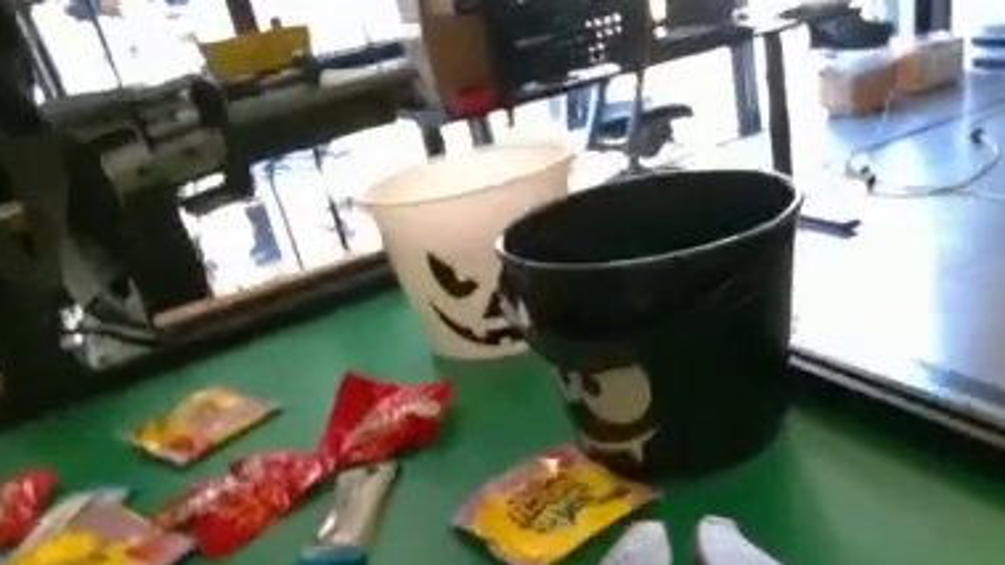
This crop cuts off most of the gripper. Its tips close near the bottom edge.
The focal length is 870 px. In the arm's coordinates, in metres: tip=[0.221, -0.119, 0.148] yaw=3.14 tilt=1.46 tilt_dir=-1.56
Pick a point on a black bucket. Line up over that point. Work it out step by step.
Black bucket: pixel (650, 263)
Going straight down, the gripper lands: below the image
Error right in the image ≈ 0.002 m
Error up in the image ≈ 0.250 m
Image right, in the arm's axes = (cos(yaw), sin(yaw)) = (cos(3.14), sin(3.14)) = (-1.000, 0.002)
Image up, in the arm's axes = (-sin(yaw), cos(yaw)) = (-0.002, -1.000)
Move = error right * image right + error up * image up = 0.002 * (-1.000, 0.002) + 0.250 * (-0.002, -1.000) = (-0.003, -0.250) m
Target = tip + move = (0.221, -0.119) + (-0.003, -0.250) = (0.218, -0.369) m
Distance to move = sqrt((-0.003)^2 + (-0.250)^2) = 0.250 m
Lined up before moving (within 0.02 m)? 0.250 >= 0.02, so no
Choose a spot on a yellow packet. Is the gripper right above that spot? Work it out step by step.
Yellow packet: pixel (555, 500)
Going straight down, the gripper lands: below the image
Error right in the image ≈ -0.058 m
Error up in the image ≈ 0.252 m
Image right, in the arm's axes = (cos(yaw), sin(yaw)) = (cos(3.14), sin(3.14)) = (-1.000, 0.002)
Image up, in the arm's axes = (-sin(yaw), cos(yaw)) = (-0.002, -1.000)
Move = error right * image right + error up * image up = -0.058 * (-1.000, 0.002) + 0.252 * (-0.002, -1.000) = (0.057, -0.252) m
Target = tip + move = (0.221, -0.119) + (0.057, -0.252) = (0.278, -0.371) m
Distance to move = sqrt(0.057^2 + (-0.252)^2) = 0.258 m
Lined up (within 0.02 m)? 0.258 >= 0.02, so no
